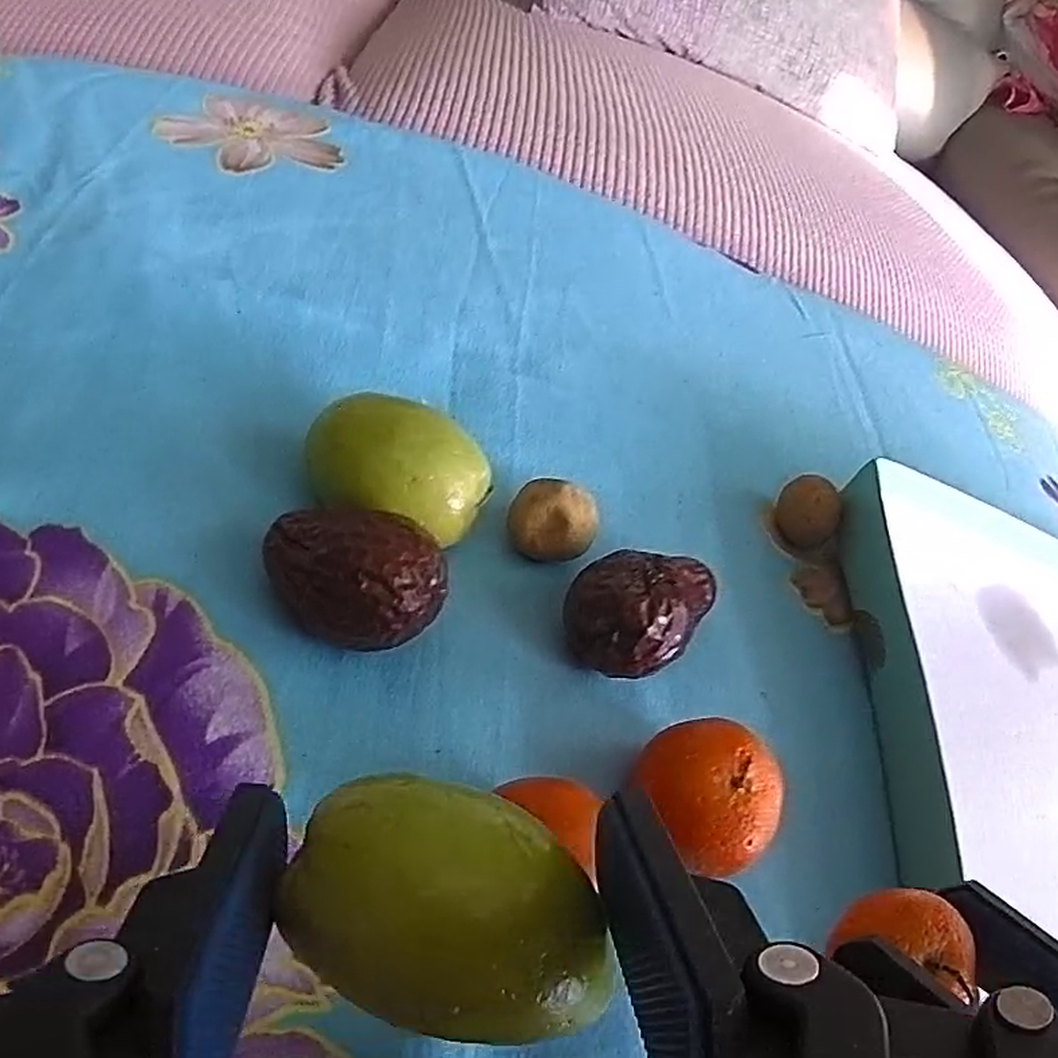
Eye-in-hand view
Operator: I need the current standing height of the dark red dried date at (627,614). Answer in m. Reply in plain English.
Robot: Its top is 0.026 m up.
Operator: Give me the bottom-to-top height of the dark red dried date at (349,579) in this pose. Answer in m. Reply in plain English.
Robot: It stands 0.024 m high.
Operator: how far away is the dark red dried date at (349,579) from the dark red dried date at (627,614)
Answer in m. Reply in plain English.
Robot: ~0.068 m
